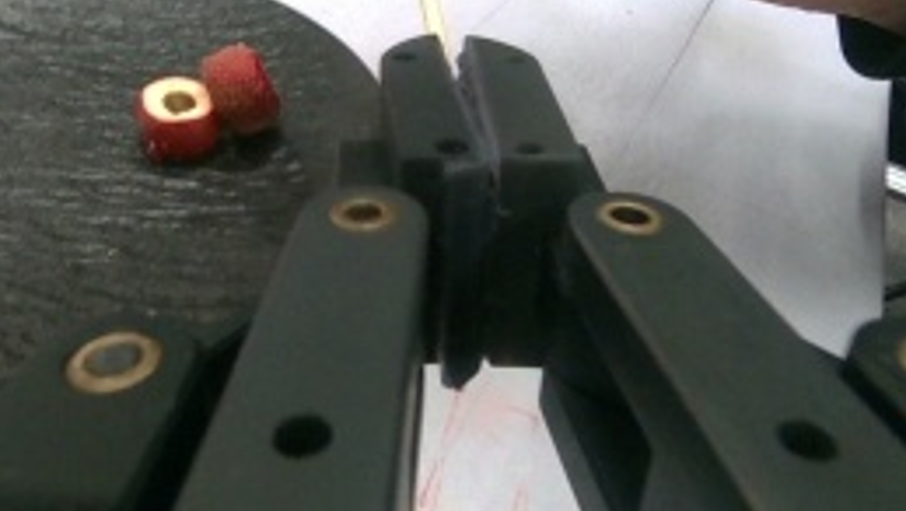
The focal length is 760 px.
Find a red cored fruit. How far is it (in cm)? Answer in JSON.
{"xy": [236, 78], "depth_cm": 24.7}
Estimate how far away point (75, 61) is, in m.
0.277
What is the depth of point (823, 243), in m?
0.298
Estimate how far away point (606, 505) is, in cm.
7.6
